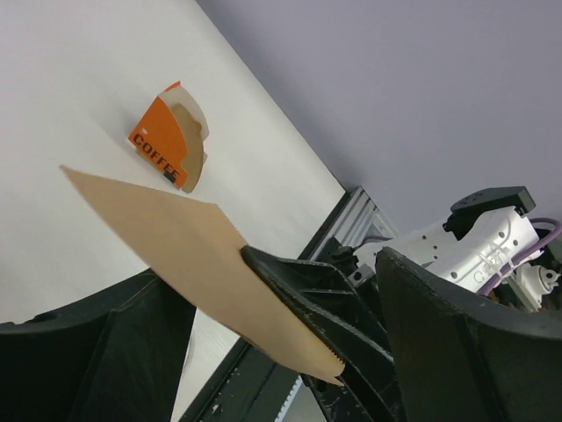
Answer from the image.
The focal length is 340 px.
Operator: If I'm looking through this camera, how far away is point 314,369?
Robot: 17.7 cm.
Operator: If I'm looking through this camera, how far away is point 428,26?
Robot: 66.1 cm.
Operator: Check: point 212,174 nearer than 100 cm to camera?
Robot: Yes.
